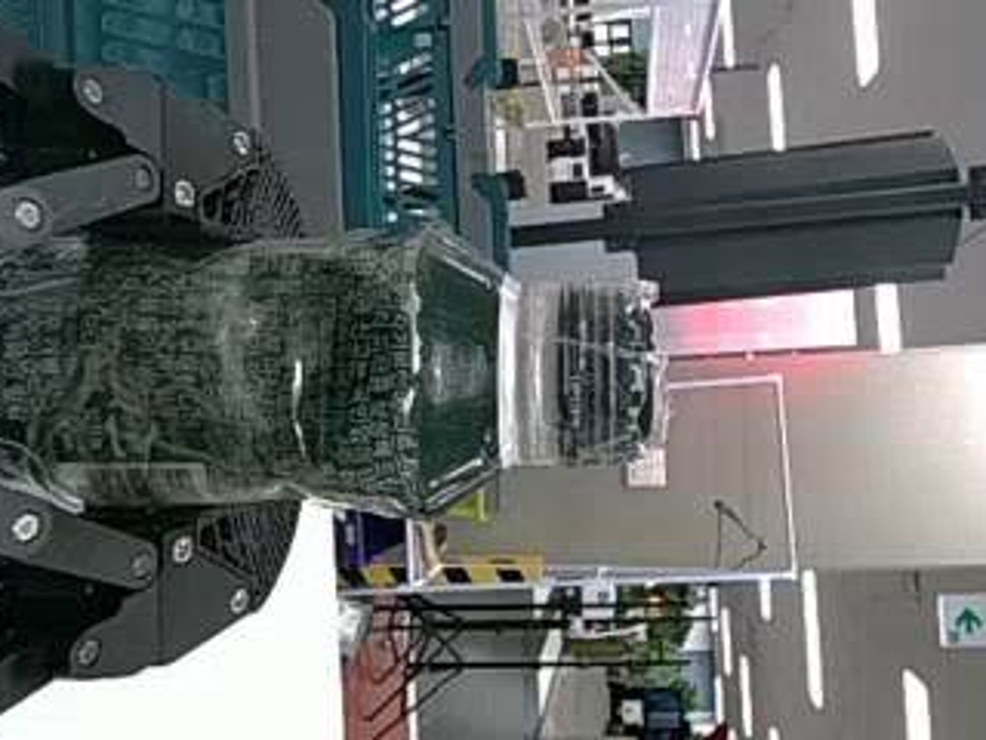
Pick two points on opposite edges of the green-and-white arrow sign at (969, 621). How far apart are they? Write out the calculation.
Physical span ≈ 23.6 cm
Endpoints: (969, 593), (969, 649)
Span in the image = 649 - 593 = 56 px
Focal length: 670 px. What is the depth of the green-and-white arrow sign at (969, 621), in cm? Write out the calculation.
Depth = focal length × physical span / span in the image = 670 × 23.6 / 56 = 282.4 cm
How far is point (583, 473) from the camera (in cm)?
223.1
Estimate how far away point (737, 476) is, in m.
2.161
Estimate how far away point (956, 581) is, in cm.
290.5
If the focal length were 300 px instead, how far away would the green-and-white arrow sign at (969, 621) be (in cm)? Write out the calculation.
Depth = focal length × physical span / span in the image = 300 × 23.6 / 56 = 126.4 cm
